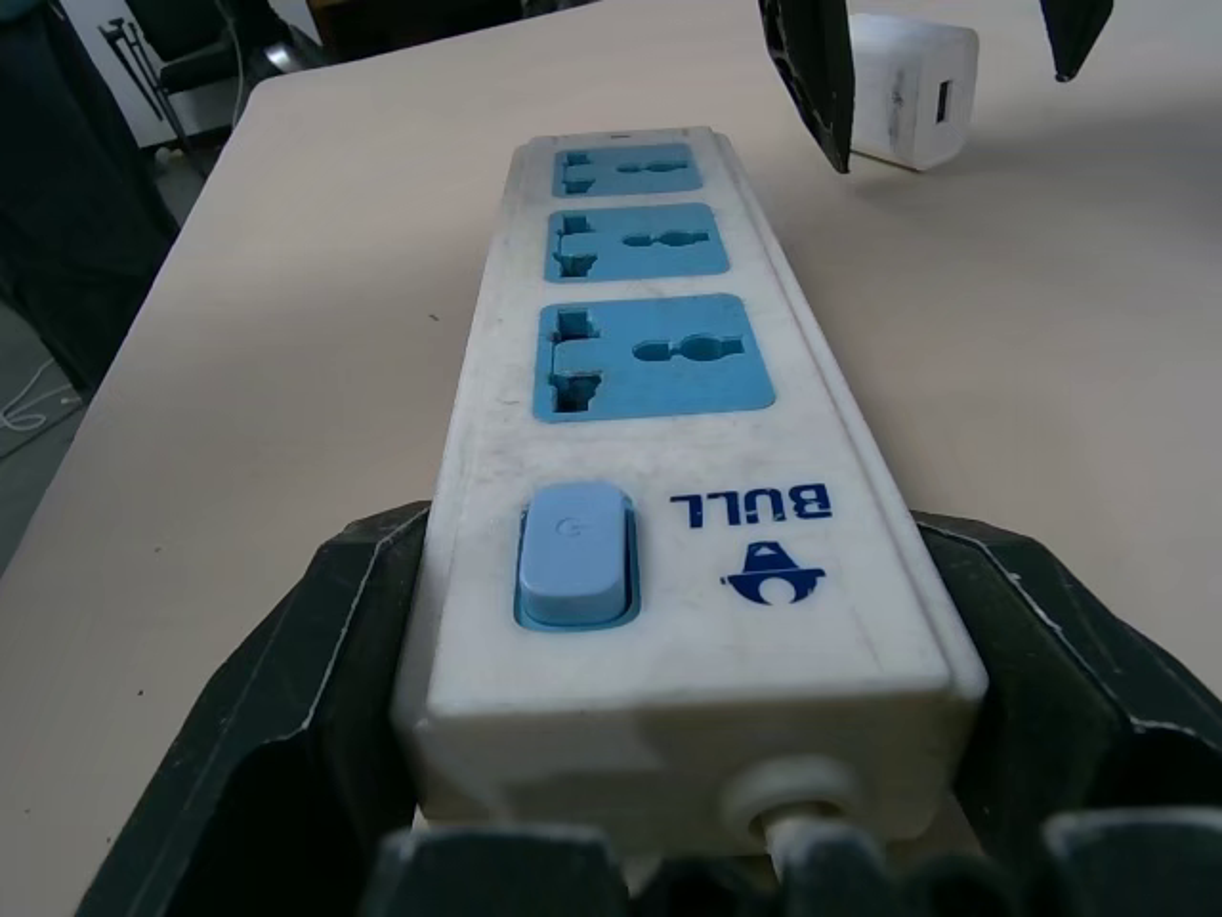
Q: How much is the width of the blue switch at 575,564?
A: 0.010 metres.
